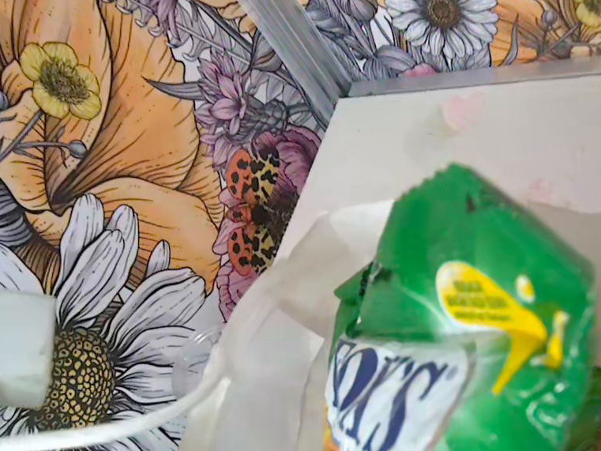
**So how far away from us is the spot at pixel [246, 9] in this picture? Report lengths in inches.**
27.4 in

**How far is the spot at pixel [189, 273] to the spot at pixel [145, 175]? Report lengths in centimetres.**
10.5 cm

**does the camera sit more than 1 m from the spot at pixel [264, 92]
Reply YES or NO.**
NO

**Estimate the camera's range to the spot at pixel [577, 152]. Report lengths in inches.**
19.0 in

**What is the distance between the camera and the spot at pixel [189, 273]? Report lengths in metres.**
0.636 m

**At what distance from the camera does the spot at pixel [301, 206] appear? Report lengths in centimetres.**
68.0 cm

